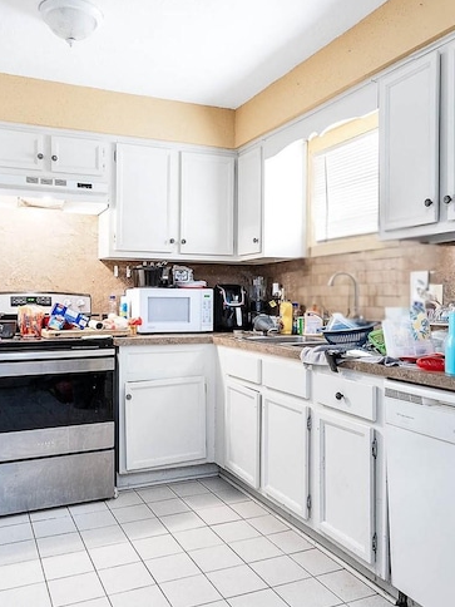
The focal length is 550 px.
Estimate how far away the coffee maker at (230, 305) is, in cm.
389.1
